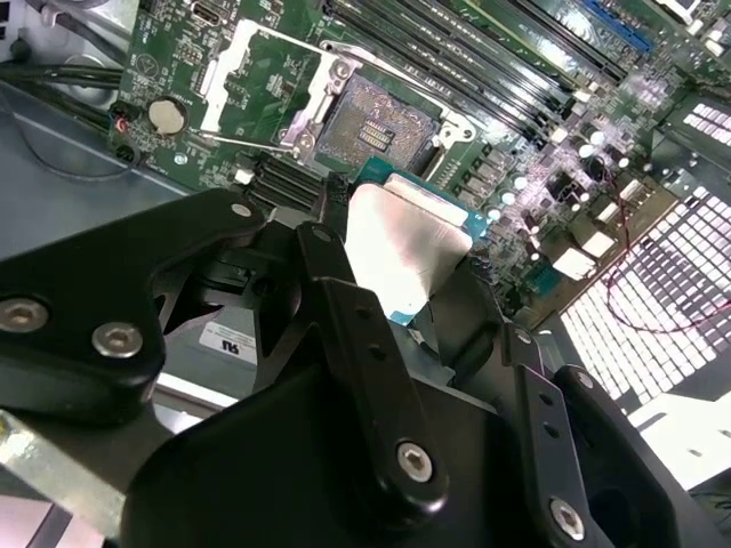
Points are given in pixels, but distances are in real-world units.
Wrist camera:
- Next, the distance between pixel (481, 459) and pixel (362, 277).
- 3.3 inches
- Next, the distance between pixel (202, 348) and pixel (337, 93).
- 6.1 inches
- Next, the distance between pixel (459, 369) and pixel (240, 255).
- 2.7 inches
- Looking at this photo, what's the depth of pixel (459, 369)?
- 5.1 inches
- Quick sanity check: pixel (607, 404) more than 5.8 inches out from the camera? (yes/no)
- no
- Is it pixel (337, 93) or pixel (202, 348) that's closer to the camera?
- pixel (202, 348)
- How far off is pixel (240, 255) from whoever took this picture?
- 3.9 inches
